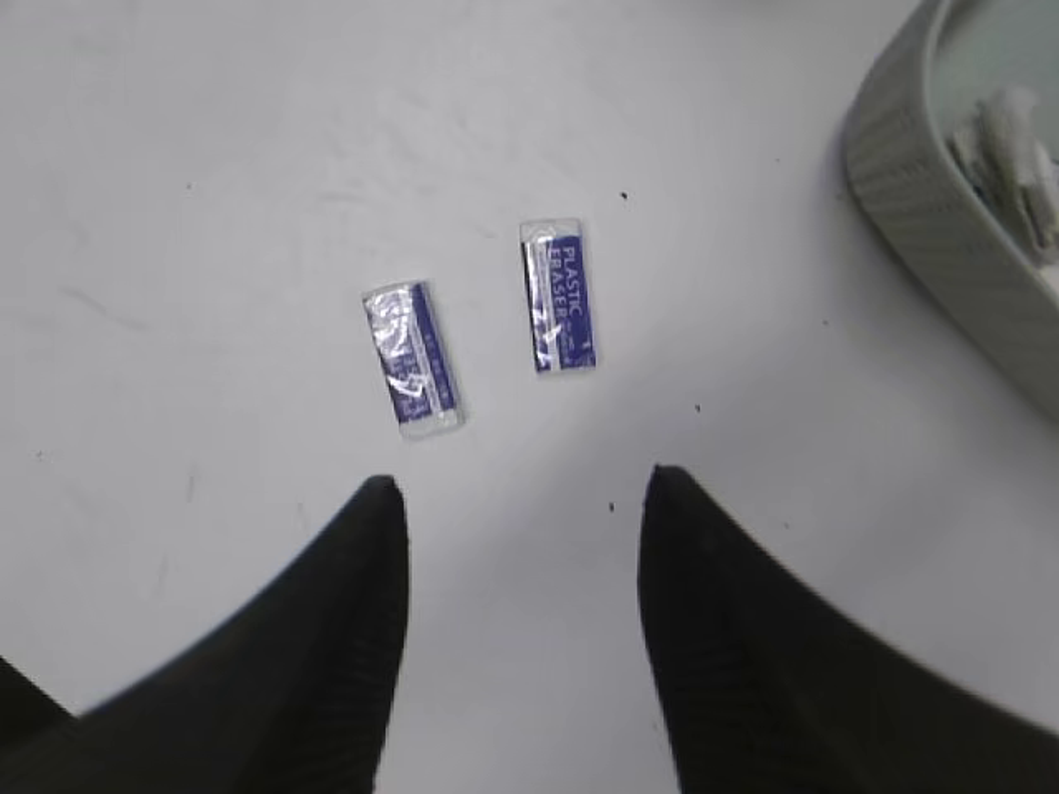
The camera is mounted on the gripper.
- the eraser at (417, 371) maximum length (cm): 5.0
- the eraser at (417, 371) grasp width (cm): 2.1
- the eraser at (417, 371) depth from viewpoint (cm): 26.2
